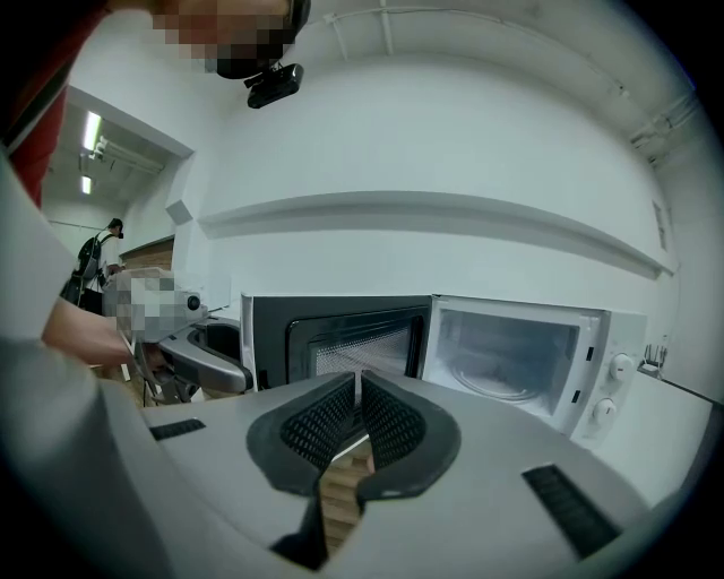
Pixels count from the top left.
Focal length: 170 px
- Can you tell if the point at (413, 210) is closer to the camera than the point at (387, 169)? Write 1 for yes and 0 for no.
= 0
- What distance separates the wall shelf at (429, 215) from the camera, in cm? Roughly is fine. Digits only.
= 86
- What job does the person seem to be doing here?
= They seem to be using hand-held grippers to work with a microwave, perhaps opening or closing its door.
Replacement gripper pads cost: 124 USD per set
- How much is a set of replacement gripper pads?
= A set of replacement gripper pads costs 124 USD.
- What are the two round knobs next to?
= They're on the microwave's front panel, to the right of its open cavity.
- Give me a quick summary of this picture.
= A wide-angle gripper view of a white microwave with its door open in a white-walled room, with a person holding another gripper on the left.
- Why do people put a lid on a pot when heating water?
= The lid keeps heat and steam in, so the water boils faster.
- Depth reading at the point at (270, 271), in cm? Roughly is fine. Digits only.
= 107
